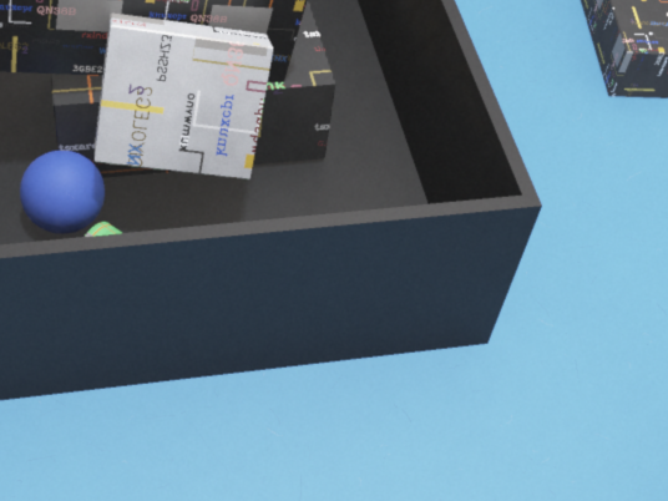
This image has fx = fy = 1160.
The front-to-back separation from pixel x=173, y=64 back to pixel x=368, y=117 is 156 mm.
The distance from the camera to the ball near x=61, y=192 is 633 mm.
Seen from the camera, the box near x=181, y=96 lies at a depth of 608 mm.
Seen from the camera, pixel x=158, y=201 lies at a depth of 691 mm.
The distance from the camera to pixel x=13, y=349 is 565 mm.
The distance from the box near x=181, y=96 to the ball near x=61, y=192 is 89 mm.
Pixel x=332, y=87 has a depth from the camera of 678 mm.
